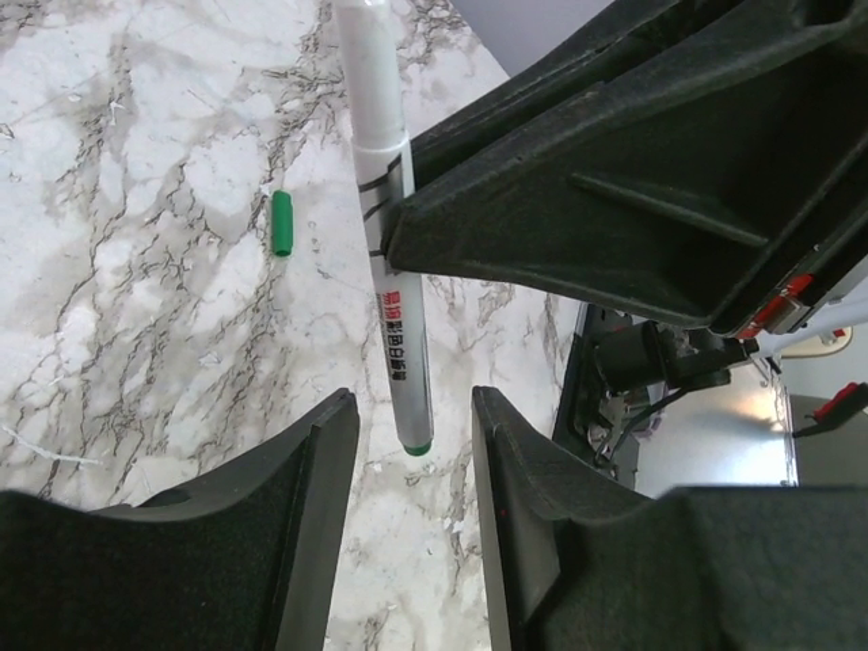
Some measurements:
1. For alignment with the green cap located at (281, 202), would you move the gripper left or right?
left
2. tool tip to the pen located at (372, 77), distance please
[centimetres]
9.0
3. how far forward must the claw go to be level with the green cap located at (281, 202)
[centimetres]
20.0
